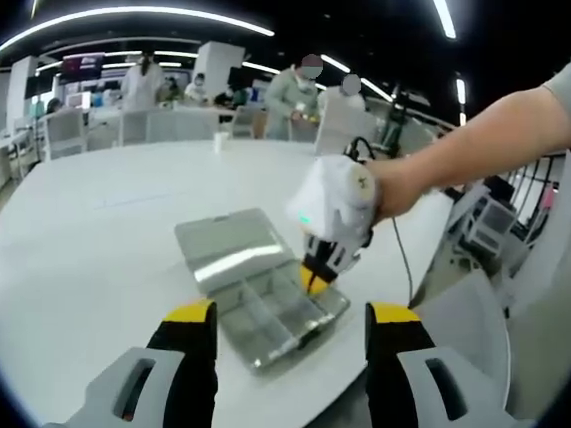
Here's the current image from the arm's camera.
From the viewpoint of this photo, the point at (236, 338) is 237 millimeters away.
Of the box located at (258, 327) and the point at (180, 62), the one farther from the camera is the point at (180, 62).
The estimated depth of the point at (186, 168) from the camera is 688 millimeters.
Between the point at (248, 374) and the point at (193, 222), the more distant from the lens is the point at (193, 222).
